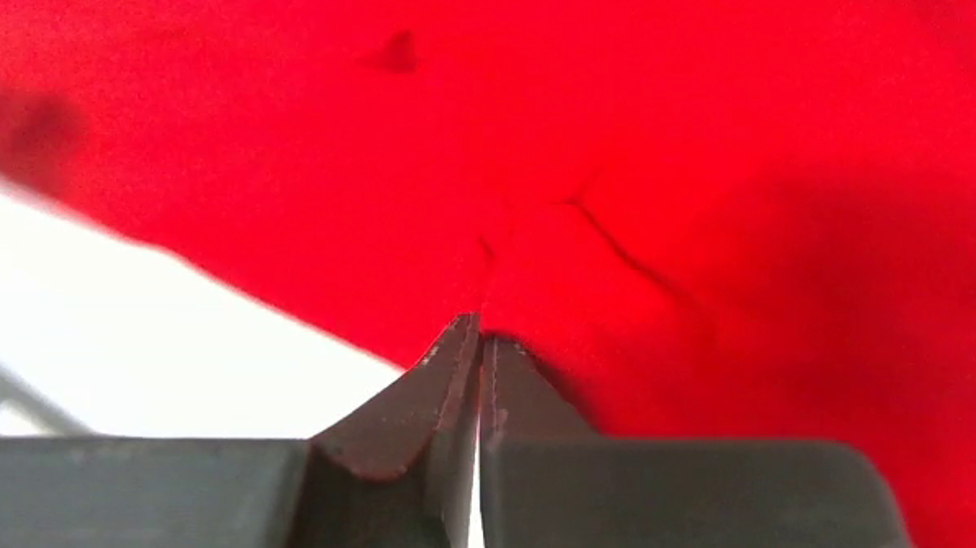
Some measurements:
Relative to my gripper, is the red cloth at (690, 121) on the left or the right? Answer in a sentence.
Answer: Measured against the claw, the red cloth at (690, 121) lies right.
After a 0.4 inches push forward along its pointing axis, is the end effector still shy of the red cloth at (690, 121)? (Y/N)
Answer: Y
